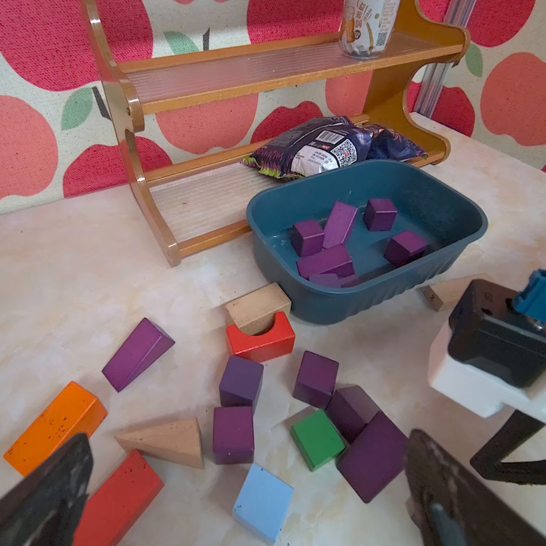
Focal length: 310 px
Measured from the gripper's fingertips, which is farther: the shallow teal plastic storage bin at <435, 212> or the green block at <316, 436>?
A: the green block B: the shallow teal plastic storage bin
B
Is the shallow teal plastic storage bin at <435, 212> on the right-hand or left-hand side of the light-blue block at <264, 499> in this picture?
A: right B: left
A
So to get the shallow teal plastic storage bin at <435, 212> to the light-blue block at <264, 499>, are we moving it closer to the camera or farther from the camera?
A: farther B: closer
B
